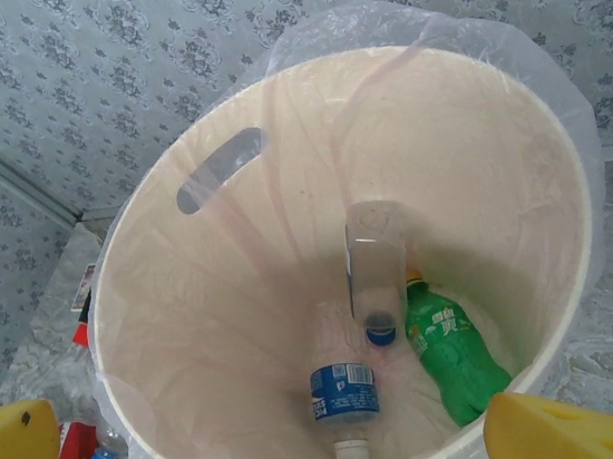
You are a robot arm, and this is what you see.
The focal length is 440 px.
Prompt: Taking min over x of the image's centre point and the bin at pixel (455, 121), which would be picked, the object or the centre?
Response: the centre

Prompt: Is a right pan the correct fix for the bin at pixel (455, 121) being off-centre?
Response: yes

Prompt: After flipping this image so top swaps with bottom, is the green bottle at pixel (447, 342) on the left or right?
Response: right

